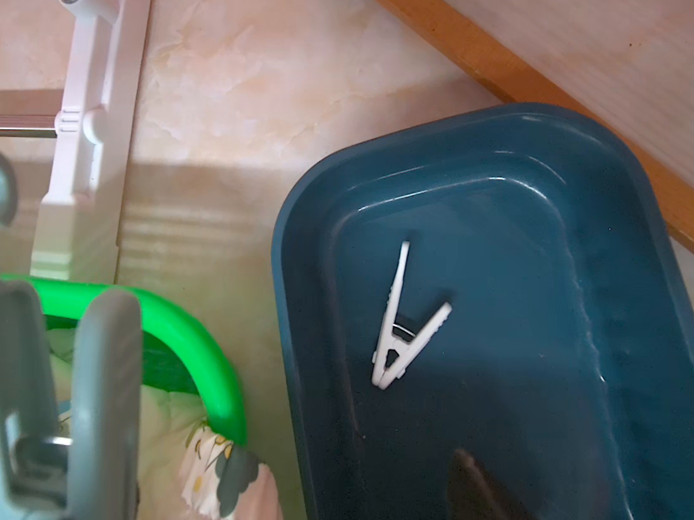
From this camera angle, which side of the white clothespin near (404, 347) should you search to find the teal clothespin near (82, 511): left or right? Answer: Left
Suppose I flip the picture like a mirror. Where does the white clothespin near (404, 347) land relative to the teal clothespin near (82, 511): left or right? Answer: Left
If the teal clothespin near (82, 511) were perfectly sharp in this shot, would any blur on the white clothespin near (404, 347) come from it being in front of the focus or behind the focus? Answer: Behind the focus
